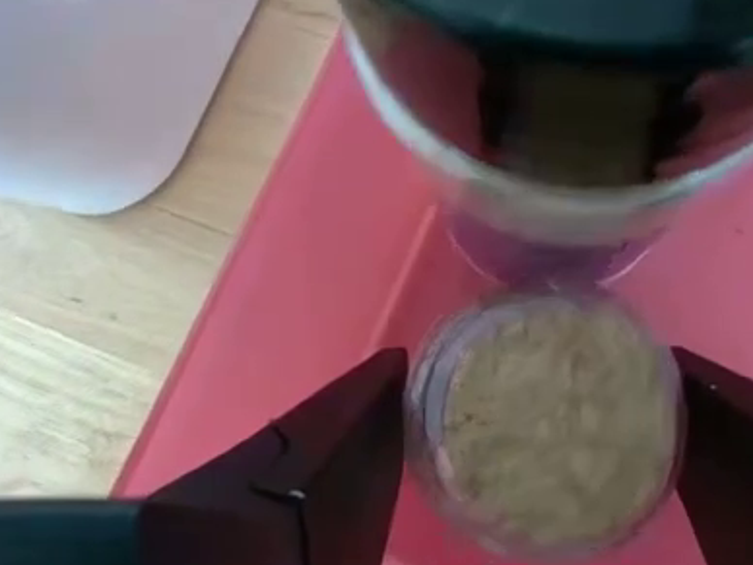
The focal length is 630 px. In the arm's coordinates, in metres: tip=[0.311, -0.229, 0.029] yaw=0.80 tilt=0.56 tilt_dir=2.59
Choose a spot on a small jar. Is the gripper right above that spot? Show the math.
Small jar: at (548, 420)
Where the gripper would land: (529, 370)
Offset right in the image ≈ 0.003 m
Offset up in the image ≈ -0.007 m
Image right, in the arm's axes = (cos(yaw), sin(yaw)) = (cos(0.80), sin(0.80)) = (0.697, 0.717)
Image up, in the arm's axes = (-sin(yaw), cos(yaw)) = (-0.717, 0.697)
Move = offset right · image right + offset up · image up = 0.003 · (0.697, 0.717) + (-0.007) · (-0.717, 0.697) = (0.007, -0.003) m
Goal = tip + move = (0.311, -0.229) + (0.007, -0.003) = (0.318, -0.232) m
Length of the move = √(0.007² + (-0.003)²) = 0.008 m
Lined up (within 0.02 m)? 0.008 < 0.02, so yes
